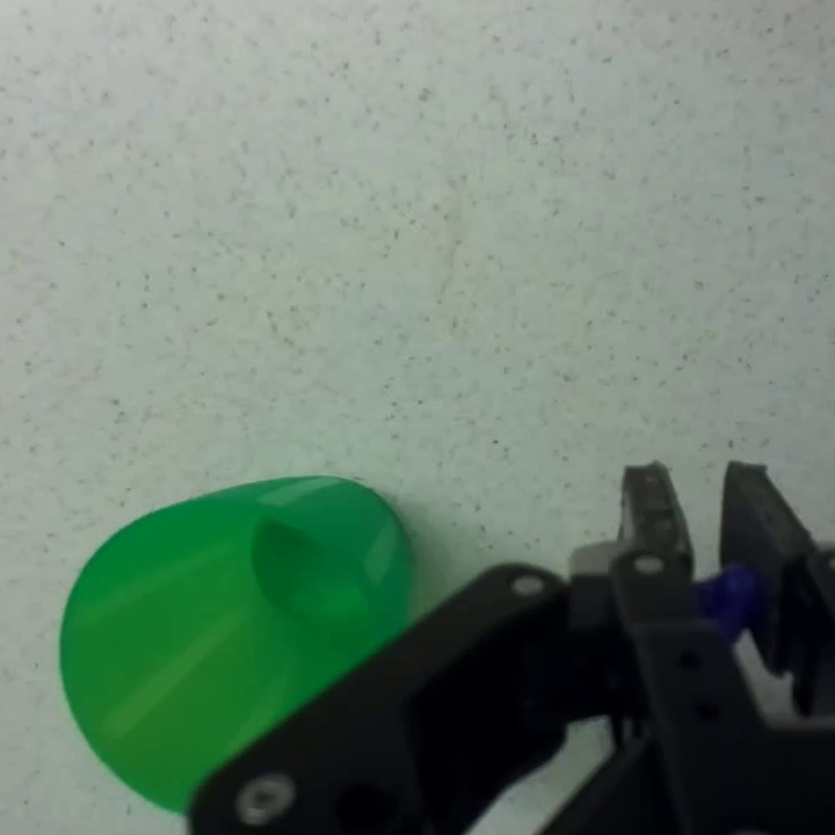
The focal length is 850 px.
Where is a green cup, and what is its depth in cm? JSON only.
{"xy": [174, 661], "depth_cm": 19.6}
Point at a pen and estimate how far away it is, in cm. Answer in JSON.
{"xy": [734, 594], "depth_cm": 14.9}
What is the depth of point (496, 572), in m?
0.125
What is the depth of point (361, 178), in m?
0.252
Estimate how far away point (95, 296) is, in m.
0.264
